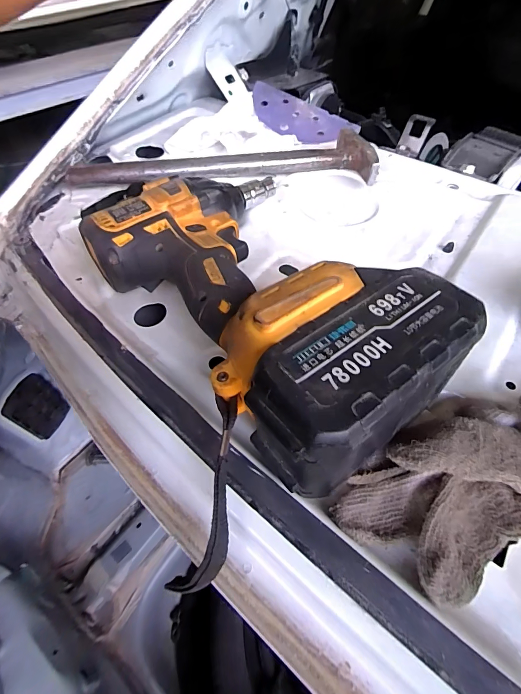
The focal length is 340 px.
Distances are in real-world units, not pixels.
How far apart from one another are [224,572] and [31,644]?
445 mm

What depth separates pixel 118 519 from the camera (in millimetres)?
703

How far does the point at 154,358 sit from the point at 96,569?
622mm

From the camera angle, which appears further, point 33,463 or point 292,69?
point 33,463

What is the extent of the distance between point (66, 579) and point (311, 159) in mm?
816

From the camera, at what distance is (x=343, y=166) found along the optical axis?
34.8 cm

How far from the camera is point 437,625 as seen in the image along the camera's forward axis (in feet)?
0.448

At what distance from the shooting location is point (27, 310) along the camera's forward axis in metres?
0.310

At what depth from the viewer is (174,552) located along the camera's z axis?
678mm

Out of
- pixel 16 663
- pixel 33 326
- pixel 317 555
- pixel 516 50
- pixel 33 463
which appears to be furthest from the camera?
pixel 516 50

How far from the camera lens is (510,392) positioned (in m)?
0.215

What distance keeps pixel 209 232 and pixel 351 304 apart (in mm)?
135

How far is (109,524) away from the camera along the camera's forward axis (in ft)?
2.296

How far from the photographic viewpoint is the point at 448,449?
0.165 m

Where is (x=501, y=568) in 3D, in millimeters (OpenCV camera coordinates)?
(113, 104, 157)

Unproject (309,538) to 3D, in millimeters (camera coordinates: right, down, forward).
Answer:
(23, 90, 157)

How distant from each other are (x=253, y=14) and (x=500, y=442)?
1.823 ft

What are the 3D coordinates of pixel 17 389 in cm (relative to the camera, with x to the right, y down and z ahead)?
(-45.5, 7.9, 62.9)

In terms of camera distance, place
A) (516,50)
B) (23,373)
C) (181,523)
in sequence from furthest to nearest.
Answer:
(516,50) > (23,373) > (181,523)

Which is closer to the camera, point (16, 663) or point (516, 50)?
point (16, 663)

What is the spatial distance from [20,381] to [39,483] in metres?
0.204

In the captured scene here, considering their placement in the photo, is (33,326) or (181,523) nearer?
(181,523)

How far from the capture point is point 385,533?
6.31 inches
